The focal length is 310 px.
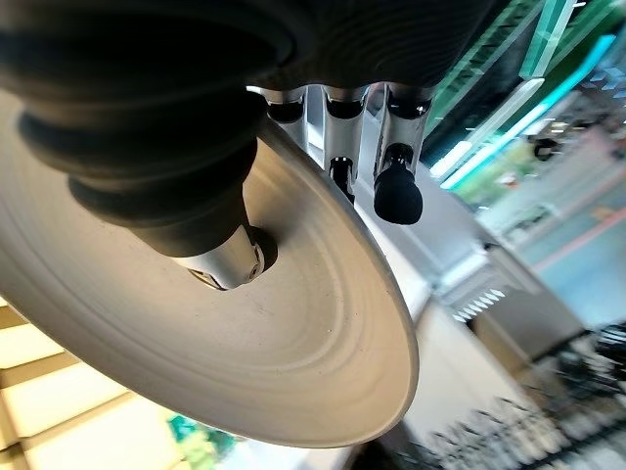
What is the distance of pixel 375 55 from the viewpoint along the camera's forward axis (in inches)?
2.93

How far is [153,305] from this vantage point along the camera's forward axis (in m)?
0.186

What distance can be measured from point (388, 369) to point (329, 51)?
4.56 inches

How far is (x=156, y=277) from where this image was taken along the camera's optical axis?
0.171 meters

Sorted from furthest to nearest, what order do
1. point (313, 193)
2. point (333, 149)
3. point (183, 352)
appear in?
point (183, 352)
point (333, 149)
point (313, 193)

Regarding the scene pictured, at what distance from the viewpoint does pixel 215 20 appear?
0.047 metres

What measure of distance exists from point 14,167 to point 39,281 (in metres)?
0.068

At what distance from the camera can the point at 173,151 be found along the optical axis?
0.053 m

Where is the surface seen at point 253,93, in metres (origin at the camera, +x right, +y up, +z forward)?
(-0.009, 0.032, 0.063)

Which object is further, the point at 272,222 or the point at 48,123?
the point at 272,222

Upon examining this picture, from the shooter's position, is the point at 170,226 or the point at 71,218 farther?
the point at 71,218

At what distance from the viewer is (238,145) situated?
0.061 metres

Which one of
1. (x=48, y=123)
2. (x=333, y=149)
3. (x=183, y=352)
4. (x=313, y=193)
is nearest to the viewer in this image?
(x=48, y=123)

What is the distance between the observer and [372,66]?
78 millimetres

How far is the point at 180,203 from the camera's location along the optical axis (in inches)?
2.41

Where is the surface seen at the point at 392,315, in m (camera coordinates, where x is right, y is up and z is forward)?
(0.035, -0.024, 0.114)

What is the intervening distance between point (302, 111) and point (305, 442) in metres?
0.179

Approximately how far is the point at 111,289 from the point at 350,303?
14.3 cm

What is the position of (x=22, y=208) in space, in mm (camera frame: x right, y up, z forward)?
(-135, 20, 151)

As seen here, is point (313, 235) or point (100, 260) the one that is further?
point (100, 260)

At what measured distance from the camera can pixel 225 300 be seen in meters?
0.167

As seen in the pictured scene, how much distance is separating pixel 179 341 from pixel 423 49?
0.642 feet

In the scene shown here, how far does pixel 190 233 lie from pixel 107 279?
13.8 cm
